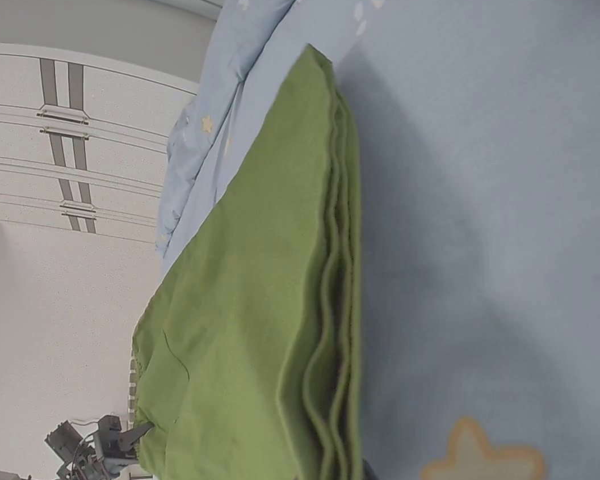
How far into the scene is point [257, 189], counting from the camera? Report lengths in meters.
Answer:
About 0.22 m.
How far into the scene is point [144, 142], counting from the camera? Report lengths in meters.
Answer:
About 1.31 m.
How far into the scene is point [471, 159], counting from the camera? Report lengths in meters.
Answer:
About 0.08 m.
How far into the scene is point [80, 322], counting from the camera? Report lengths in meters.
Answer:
About 2.20 m.
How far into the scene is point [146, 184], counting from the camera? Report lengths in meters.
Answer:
About 1.58 m.
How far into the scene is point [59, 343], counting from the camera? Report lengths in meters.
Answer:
About 2.13 m.
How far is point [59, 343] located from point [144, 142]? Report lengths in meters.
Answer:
They're about 2.11 m apart.
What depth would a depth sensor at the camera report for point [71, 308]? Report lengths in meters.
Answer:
It's 2.14 m away.
